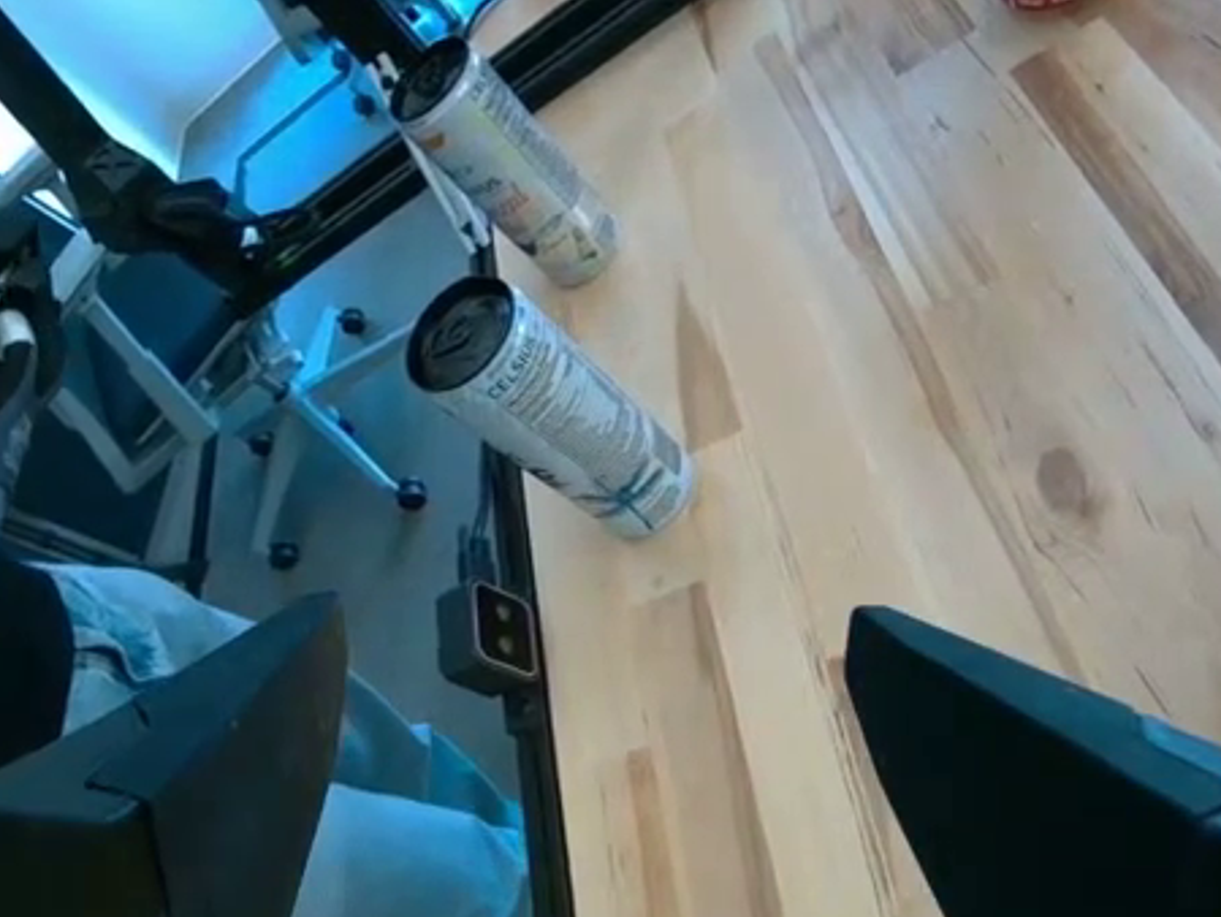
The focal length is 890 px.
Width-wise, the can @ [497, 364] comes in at two inches.
